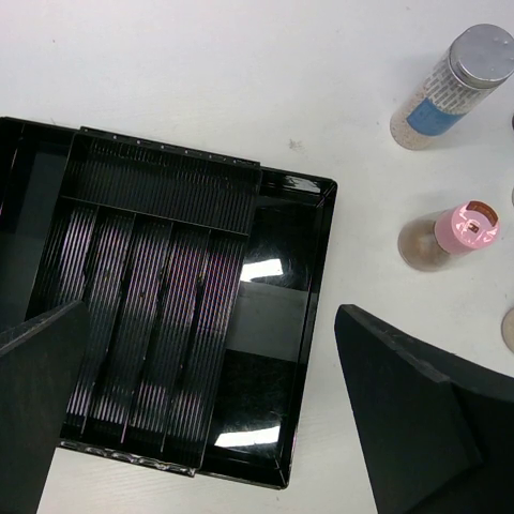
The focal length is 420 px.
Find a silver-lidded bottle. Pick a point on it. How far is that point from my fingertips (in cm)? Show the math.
Where the fingertips would meet: at (211, 311), depth ≈ 14.9 cm
Silver-lidded bottle: at (482, 58), depth ≈ 36.7 cm
Ahead = object depth - fingertip depth = 36.7 - 14.9 = 21.8 cm
Right of the fingertips ≈ 23.2 cm
Down from the fingertips ≈ -19.9 cm
Distance = √(ahead² + right² + down²) = √(21.8² + 23.2² + (-19.9)²) = 37.5 cm
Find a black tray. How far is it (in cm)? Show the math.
Position in the image: (190, 251)
Opposite edges: (103, 455), (165, 145)
Apparent size = √((165 - 103)² + (455 - 145)²) = 316 px
Actual size ≈ 32.6 cm
Depth = focal length × actual size / apparent size = 420 × 32.6 / 316 = 43.3 cm
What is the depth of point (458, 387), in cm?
7.3
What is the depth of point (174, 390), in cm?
45.1
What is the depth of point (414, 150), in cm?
50.8
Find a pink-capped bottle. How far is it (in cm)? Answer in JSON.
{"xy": [443, 236], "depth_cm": 40.2}
